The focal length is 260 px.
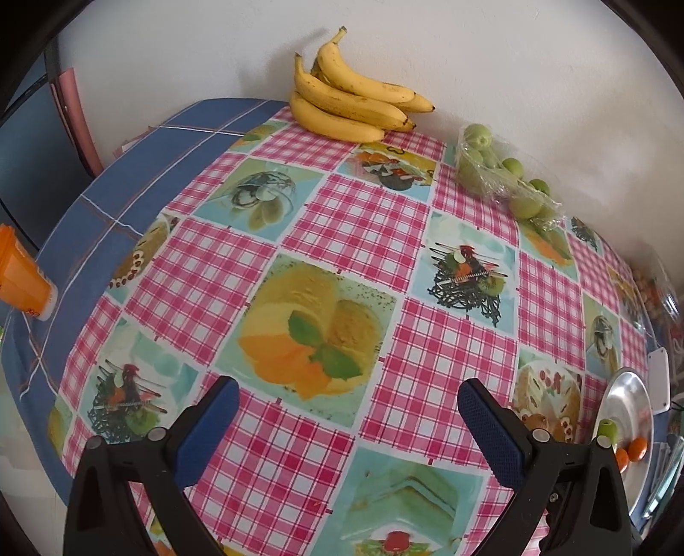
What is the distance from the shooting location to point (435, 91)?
0.299 meters

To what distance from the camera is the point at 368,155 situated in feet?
1.044

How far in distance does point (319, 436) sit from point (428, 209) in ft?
0.829

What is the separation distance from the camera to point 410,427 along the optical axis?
0.175m

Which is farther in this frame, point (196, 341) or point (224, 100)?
point (224, 100)

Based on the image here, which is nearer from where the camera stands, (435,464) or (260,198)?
(435,464)

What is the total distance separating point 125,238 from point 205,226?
11.9 centimetres

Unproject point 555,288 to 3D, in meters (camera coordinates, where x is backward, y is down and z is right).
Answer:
(-0.249, -0.016, 0.259)

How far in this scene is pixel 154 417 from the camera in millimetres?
152

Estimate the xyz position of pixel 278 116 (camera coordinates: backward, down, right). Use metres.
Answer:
(-0.361, -0.319, -0.118)

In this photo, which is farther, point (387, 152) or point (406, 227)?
point (387, 152)

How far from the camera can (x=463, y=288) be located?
23.4 cm

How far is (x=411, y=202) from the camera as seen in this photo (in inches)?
10.88

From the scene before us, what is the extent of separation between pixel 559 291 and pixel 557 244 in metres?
0.096

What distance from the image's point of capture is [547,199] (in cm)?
24.5

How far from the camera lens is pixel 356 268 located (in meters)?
0.231

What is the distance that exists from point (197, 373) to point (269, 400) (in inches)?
2.46

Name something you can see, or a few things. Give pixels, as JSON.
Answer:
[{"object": "orange cup", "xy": [24, 278]}]
